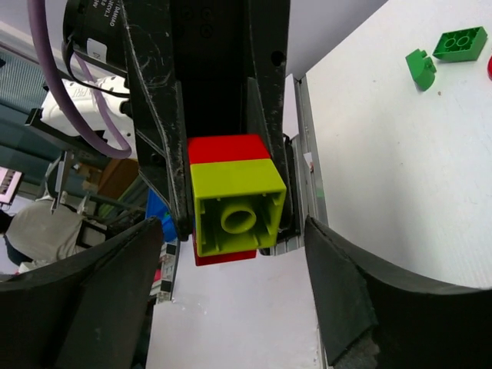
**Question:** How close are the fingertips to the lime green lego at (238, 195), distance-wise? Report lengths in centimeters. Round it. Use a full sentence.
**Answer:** Distance from the claw tips to the lime green lego at (238, 195) is estimated at 5 centimeters.

